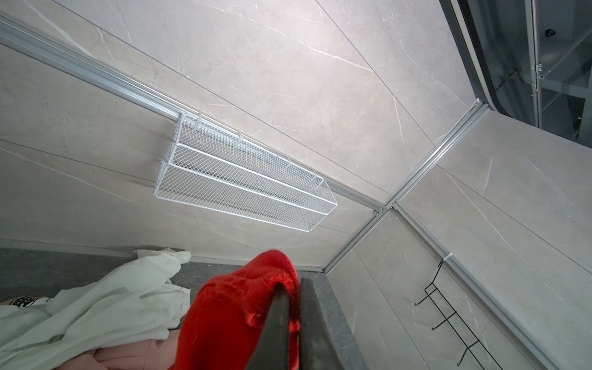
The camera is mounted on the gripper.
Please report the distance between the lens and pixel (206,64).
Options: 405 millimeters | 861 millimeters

405 millimeters

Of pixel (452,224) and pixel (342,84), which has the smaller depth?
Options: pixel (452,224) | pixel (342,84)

pixel (342,84)

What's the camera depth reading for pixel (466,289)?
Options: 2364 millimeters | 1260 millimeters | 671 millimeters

671 millimeters

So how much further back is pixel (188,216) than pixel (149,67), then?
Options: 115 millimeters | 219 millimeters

219 millimeters

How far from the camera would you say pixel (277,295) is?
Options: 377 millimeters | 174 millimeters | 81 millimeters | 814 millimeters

81 millimeters

